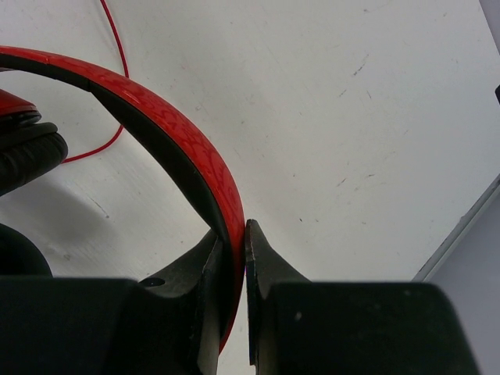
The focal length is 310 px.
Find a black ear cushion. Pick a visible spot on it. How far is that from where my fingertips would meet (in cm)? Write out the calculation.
Where the fingertips would meet: at (237, 226), depth ~ 14.9 cm
Black ear cushion: at (30, 159), depth ~ 12.7 cm
Forward = object depth - fingertip depth = 12.7 - 14.9 = -2.2 cm
Right of the fingertips ~ -8.6 cm
Down from the fingertips ~ -3.0 cm
Straight-line distance = sqrt(forward**2 + right**2 + down**2) = sqrt((-2.2)**2 + (-8.6)**2 + (-3.0)**2) = 9.4 cm
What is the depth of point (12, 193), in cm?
25.1
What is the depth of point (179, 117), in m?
0.117
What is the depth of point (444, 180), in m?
0.431
